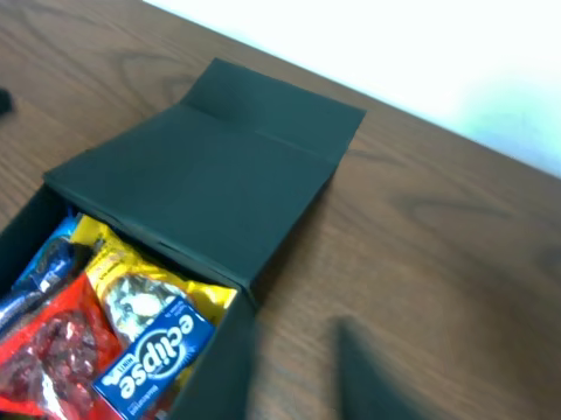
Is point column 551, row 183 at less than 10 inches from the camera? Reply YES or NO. NO
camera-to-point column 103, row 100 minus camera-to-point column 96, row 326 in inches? 7.1 inches
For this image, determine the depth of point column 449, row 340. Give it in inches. 12.5 inches
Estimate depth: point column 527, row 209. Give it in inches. 14.2 inches
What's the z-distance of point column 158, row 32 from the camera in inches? 19.7 inches
